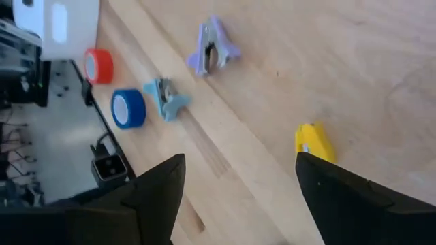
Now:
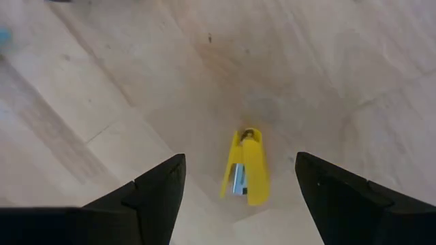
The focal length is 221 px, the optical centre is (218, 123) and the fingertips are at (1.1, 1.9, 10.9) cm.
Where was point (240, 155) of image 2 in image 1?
[301, 137]
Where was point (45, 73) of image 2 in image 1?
[202, 112]
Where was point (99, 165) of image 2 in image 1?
[226, 162]
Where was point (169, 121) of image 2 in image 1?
[263, 126]
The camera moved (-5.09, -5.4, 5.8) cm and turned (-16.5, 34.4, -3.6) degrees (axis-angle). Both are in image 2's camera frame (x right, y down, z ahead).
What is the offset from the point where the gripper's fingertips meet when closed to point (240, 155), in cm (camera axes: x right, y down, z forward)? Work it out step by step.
Same point in image 1: (301, 137)
Lens distortion: small
Without the rotation = (301, 137) rotated by (16.5, -34.4, 3.6) degrees = (164, 72)
Disparity in y = 72 − 155 = -83 px
Pixels from centre = 72 − 123 = -51 px
Depth = (focal length × move down − pixels from centre × move ahead) / disparity = (221 × (-5.4) − (-51) × 5.8) / (-83) = (-1193.4 − (-295.8)) / (-83) = -897.6 / (-83) = 10.8 cm
Right of the camera = (x − centre x) × depth / focal length = (240 − 218) × 10.8 / 221 = 1.1 cm
Down from the camera = (y − centre y) × depth / focal length = (155 − 123) × 10.8 / 221 = 1.6 cm
From the fingertips = (right, down, depth) − fingertips = (1.1, 1.6, 10.8) − (1.1, 1.9, 10.9) = (0.0, -0.3, -0.1) cm
Between the fingers? yes
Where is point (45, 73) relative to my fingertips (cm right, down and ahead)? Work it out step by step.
Same point in image 1: (202, 112)
Lens distortion: small
Without the rotation = (202, 112) rotated by (16.5, -34.4, 3.6) degrees = (37, 23)
Disparity in y = 23 − 73 = -50 px
Pixels from centre = 23 − 123 = -100 px
Depth = (focal length × move down − pixels from centre × move ahead) / disparity = (221 × (-5.4) − (-100) × 5.8) / (-50) = (-1193.4 − (-580)) / (-50) = -613.4 / (-50) = 12.3 cm
Right of the camera ≈ -9.8 cm
Down from the camera ≈ -2.8 cm
From the fingertips = (right, down, depth) − fingertips = (-9.8, -2.8, 12.3) − (1.1, 1.9, 10.9) = (-10.9, -4.7, 1.4) cm
Between the fingers? no
